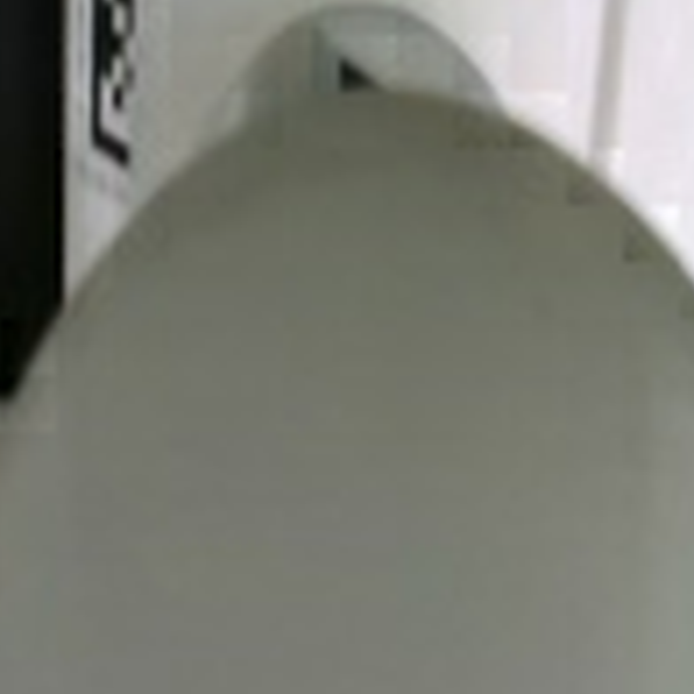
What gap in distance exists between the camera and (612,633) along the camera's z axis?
0.217 feet

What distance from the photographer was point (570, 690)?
0.213 ft

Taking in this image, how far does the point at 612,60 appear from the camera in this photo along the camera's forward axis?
171mm

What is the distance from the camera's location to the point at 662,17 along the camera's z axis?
0.547ft

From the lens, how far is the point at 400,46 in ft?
0.417

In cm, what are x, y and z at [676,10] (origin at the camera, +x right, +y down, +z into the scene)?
(4.9, -2.8, 16.7)

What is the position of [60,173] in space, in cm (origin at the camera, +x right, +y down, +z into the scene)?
(-5.1, -1.7, 19.6)

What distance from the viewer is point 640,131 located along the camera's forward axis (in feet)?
0.560

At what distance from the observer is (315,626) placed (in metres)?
0.065

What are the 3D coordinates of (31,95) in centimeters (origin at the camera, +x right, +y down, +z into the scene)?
(-5.5, -2.5, 19.2)

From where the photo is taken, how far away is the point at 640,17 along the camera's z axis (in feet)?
0.547

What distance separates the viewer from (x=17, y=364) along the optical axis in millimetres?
203
